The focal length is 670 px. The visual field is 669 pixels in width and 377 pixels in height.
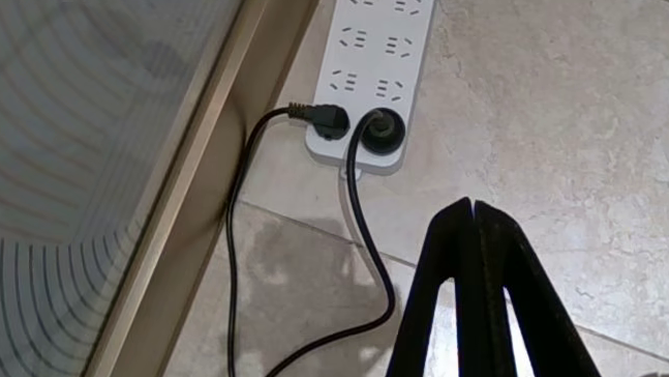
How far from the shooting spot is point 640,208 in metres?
0.595

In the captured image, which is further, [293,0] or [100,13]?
[293,0]

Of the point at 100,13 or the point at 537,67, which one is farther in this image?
the point at 537,67

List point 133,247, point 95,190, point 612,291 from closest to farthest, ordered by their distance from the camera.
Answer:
point 95,190 → point 133,247 → point 612,291

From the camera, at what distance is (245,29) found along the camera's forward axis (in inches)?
21.47

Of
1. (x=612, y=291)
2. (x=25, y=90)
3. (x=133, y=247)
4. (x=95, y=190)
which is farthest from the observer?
(x=612, y=291)

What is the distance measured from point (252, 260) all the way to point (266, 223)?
1.42 inches

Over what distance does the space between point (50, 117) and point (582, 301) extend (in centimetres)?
44.9

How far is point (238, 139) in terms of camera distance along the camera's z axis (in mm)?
609

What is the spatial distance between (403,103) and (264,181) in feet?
0.480

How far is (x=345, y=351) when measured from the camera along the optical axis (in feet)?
1.949

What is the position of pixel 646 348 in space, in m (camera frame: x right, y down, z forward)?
(0.282, 0.144, 0.568)

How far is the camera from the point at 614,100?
2.030ft

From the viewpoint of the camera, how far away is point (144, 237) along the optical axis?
0.506 m

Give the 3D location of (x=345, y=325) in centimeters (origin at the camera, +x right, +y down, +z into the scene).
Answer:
(1.1, 12.3, 59.8)

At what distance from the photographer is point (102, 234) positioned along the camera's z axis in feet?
1.518

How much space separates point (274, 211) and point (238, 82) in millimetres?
125

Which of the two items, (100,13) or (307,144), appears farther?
(307,144)

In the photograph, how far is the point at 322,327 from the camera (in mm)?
599

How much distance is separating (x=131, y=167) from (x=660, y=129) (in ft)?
1.521

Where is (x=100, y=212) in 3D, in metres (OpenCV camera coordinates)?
(-0.149, 0.017, 0.455)

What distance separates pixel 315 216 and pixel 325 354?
0.125 m

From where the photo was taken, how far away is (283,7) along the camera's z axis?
60.9cm
